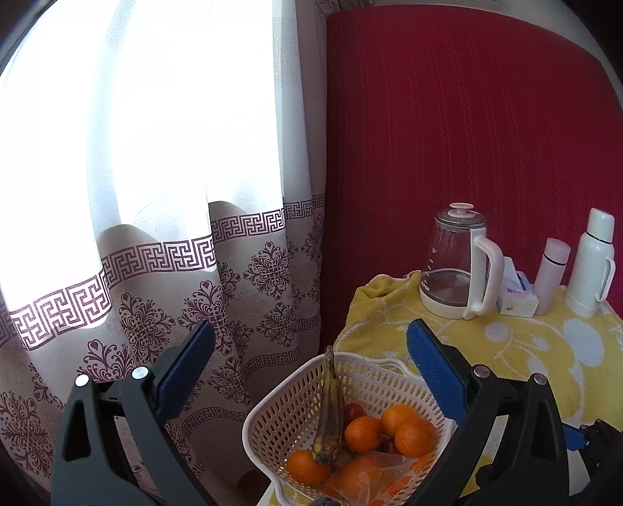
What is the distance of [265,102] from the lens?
1.657 ft

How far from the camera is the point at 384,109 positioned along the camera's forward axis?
782 millimetres

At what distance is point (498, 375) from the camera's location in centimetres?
23.6

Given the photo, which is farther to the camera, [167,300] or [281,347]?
[281,347]

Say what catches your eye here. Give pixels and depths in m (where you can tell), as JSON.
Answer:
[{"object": "clear plastic bag", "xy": [374, 479]}, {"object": "white perforated basket", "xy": [280, 393], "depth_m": 0.205}, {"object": "patterned curtain", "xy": [156, 273], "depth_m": 0.338}, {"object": "glass kettle", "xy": [456, 261]}, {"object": "browned banana", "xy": [331, 405], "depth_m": 0.216}, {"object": "small red fruit", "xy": [354, 411], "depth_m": 0.221}]

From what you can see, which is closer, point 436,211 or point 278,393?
point 278,393

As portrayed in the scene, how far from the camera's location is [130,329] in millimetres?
308

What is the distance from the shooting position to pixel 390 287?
46.8 centimetres

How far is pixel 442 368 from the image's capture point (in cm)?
7.2

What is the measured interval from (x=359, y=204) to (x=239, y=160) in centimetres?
51.6

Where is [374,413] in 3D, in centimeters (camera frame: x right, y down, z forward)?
(7.7, 18.6, 23.0)

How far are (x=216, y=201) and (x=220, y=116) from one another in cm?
19.4

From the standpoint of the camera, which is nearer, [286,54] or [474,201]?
[286,54]

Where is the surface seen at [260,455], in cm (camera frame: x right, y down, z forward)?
(-4.2, 17.1, 14.8)

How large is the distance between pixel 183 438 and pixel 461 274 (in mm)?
600

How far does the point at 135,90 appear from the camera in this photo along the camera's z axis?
0.232 meters

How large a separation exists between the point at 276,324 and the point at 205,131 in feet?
1.643

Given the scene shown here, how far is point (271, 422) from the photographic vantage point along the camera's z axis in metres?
0.191
